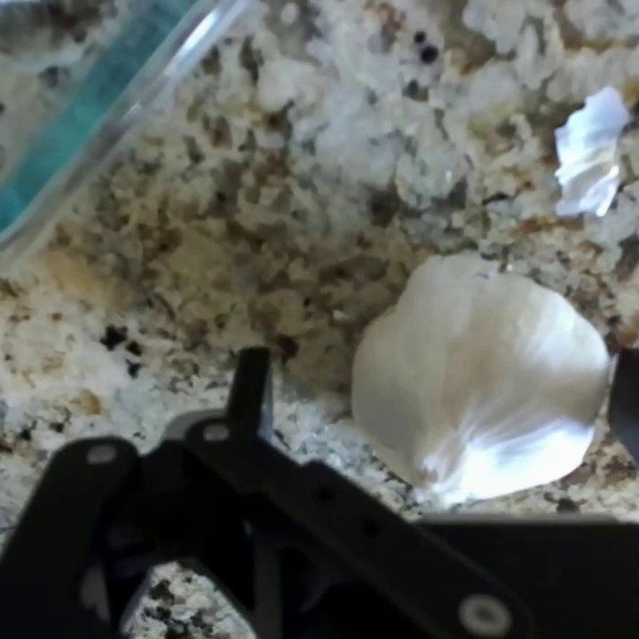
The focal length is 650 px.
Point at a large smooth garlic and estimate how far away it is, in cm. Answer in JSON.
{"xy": [480, 369], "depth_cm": 13.7}
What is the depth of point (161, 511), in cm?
11.3
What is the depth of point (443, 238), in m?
0.161
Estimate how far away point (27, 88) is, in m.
0.147
